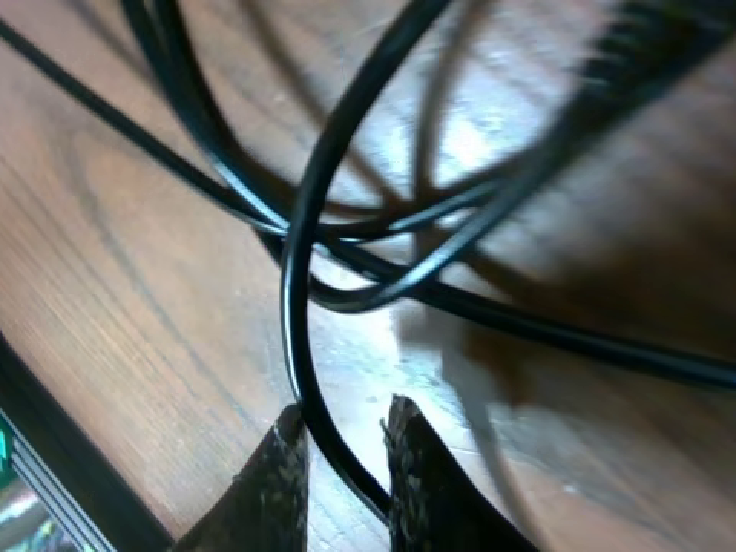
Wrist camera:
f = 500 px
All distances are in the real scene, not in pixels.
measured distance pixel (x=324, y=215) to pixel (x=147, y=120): 5.6 centimeters
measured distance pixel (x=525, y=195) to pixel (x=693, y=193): 2.2 centimeters
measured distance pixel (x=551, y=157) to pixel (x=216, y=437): 14.1 centimeters
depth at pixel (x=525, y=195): 7.9 centimeters
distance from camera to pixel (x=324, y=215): 10.2 centimeters
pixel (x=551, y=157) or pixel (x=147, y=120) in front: Pixel (x=551, y=157)
